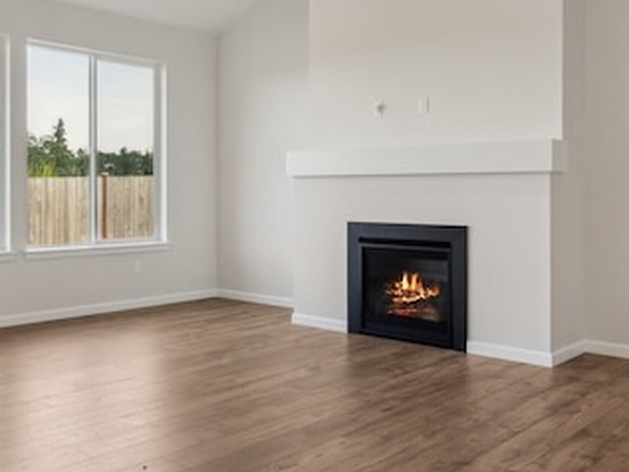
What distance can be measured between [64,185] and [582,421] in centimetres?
459

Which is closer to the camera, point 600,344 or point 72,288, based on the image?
point 600,344

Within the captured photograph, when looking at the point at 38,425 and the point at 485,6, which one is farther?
the point at 485,6

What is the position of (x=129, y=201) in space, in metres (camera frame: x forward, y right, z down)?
(7.00, -1.77, -0.34)

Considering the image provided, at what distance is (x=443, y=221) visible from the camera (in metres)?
5.28

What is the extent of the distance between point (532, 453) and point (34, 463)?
2055 millimetres

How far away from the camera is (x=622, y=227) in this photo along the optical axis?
5.00m

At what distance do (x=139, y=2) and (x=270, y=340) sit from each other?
3277mm

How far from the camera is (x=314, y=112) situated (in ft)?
19.7

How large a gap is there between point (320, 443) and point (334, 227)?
278 cm

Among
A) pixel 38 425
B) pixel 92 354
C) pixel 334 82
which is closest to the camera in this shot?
pixel 38 425

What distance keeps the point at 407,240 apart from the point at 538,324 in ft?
3.58

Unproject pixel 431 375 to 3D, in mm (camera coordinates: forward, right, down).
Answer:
(4534, 688, 827)

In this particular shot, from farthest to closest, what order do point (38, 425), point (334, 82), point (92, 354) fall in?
point (334, 82), point (92, 354), point (38, 425)

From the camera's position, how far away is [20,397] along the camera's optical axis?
3.91 metres

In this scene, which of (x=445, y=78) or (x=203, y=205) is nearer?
(x=445, y=78)

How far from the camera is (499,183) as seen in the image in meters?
4.99

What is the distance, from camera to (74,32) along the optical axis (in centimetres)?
629

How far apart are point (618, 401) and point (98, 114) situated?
4.85m

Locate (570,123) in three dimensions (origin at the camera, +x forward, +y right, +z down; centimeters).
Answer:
(494, 165, -74)

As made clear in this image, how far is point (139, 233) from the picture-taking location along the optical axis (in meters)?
7.11

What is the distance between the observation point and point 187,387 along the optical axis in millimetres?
4163

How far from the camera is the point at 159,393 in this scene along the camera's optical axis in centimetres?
403
